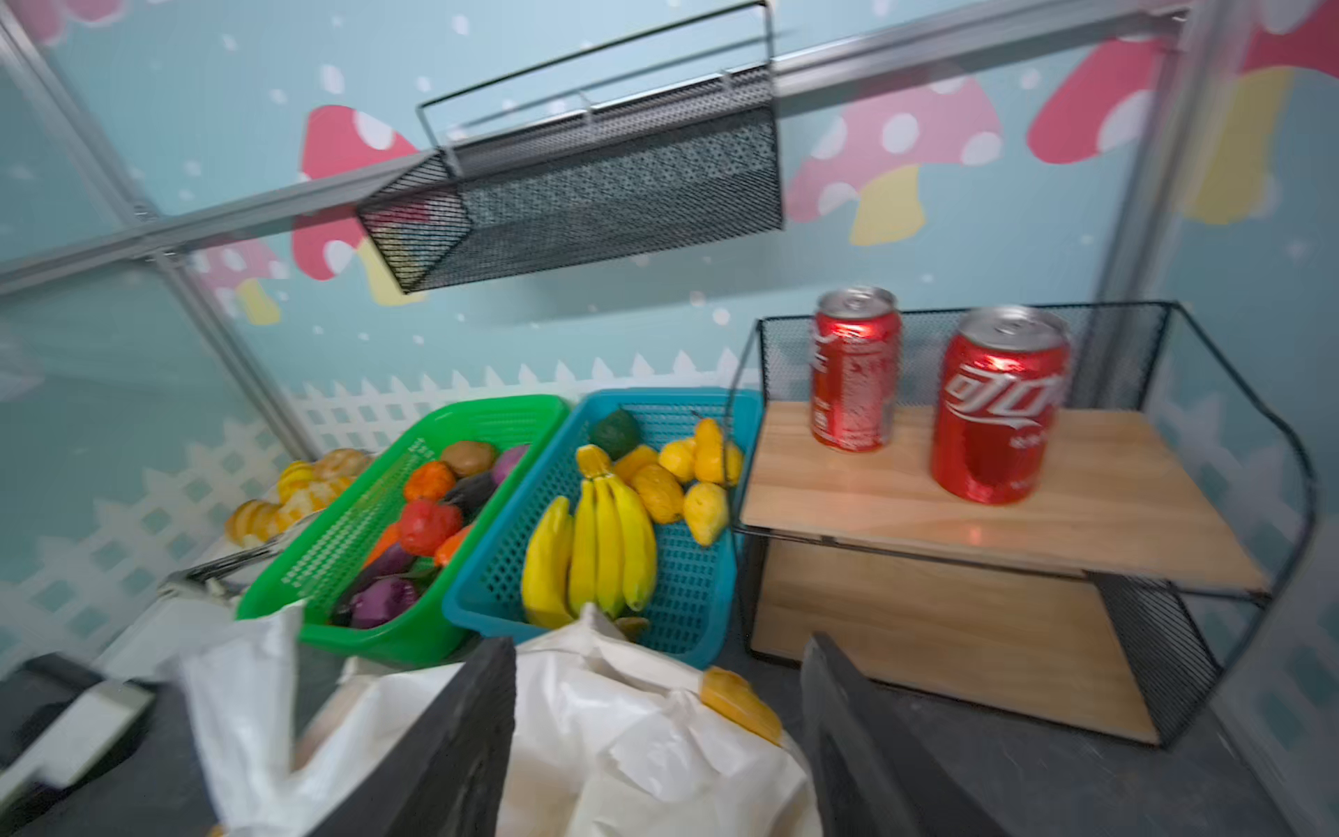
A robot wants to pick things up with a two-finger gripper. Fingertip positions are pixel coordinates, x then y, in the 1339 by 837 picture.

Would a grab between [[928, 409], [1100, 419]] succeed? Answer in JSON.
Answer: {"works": false, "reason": "slips"}

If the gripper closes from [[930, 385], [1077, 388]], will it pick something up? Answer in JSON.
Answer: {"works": true}

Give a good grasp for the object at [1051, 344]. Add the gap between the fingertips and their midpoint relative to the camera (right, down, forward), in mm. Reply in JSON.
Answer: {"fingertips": [[923, 366], [1087, 388]], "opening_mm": 84, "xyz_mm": [214, -14, 294]}

